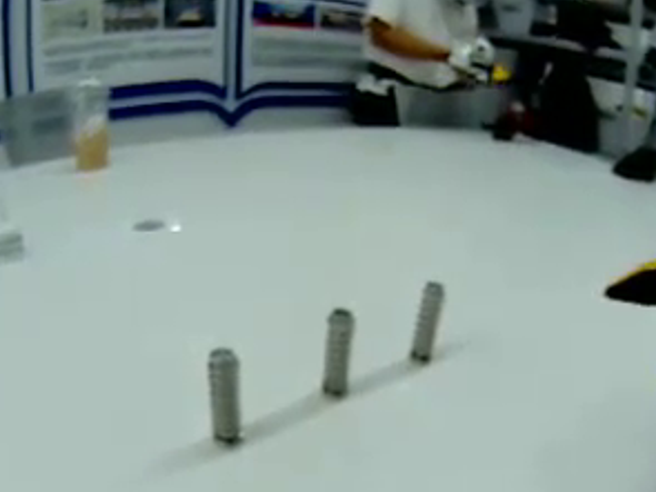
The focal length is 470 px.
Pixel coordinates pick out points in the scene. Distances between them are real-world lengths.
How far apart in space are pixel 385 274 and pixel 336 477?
0.823 ft

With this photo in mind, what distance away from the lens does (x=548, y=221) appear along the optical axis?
685mm

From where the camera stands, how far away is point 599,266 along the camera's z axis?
0.532 m

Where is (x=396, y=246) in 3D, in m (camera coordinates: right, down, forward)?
(0.077, -0.001, 0.523)

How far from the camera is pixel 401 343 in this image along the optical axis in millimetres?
343

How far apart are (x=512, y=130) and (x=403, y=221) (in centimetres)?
121.4

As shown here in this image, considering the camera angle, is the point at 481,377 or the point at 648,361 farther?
the point at 648,361

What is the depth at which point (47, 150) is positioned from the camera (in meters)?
1.503

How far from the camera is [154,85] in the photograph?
208.0cm

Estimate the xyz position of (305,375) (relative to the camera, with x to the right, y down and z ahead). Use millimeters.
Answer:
(-14, 84, 300)

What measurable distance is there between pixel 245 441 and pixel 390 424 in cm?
8.5

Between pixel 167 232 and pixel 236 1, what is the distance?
2.050 meters

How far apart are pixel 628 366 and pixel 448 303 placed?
0.171 metres

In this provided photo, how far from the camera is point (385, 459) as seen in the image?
0.771 ft

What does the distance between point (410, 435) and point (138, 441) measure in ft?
0.512

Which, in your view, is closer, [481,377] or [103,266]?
[481,377]

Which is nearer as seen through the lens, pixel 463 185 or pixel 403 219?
pixel 403 219

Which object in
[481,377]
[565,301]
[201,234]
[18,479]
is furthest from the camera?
[201,234]

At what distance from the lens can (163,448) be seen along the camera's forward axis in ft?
0.751

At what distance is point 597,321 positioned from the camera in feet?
1.294

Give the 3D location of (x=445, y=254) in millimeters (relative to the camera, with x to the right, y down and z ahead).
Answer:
(130, 8, 510)

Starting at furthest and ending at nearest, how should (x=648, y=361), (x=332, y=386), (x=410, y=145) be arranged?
1. (x=410, y=145)
2. (x=648, y=361)
3. (x=332, y=386)

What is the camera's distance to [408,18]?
1.471 metres
